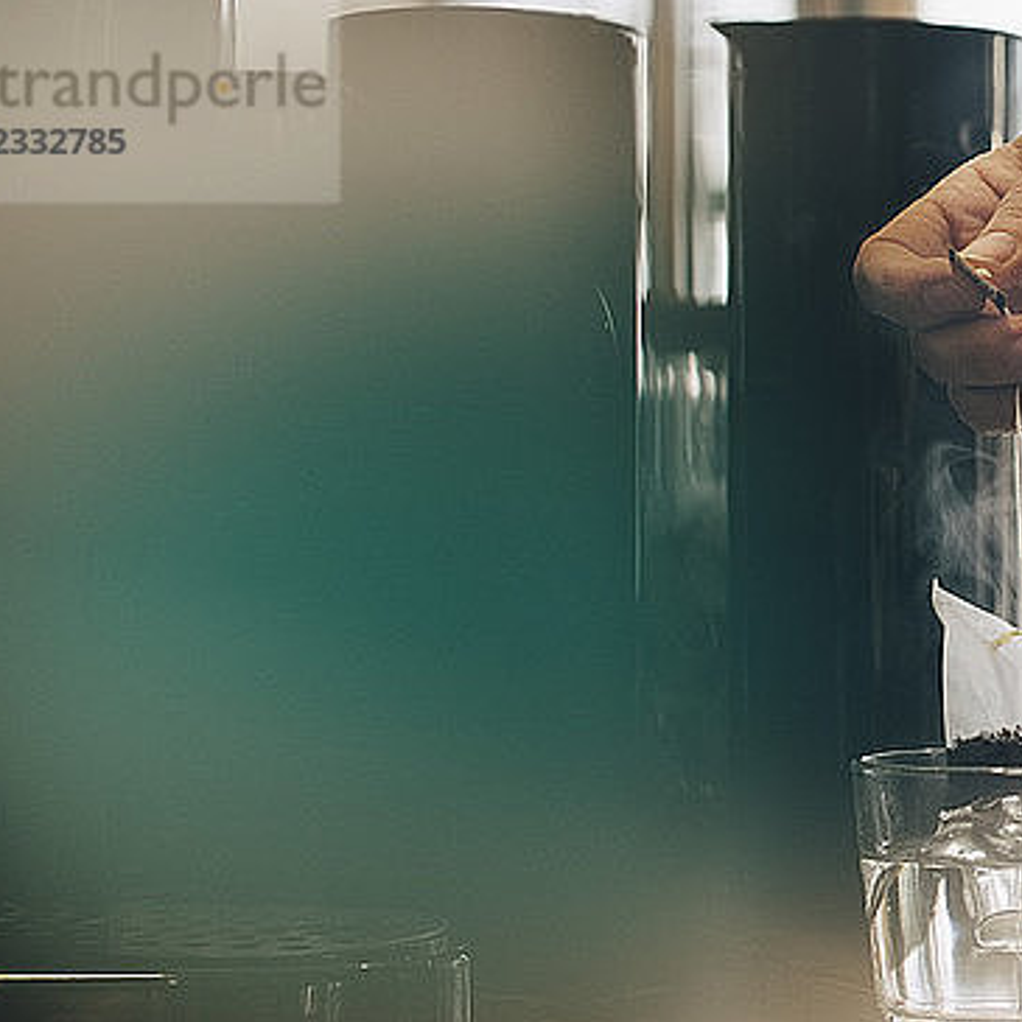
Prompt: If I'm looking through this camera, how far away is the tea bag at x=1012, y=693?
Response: roughly 87.4 cm

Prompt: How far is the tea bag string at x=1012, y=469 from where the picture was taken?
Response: roughly 94.7 cm

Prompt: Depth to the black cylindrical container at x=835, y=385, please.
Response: roughly 93.5 cm

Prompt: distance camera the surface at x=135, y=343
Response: roughly 87.1 cm

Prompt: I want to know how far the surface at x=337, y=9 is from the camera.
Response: roughly 86.3 cm

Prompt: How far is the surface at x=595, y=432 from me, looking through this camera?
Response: roughly 89.0 cm

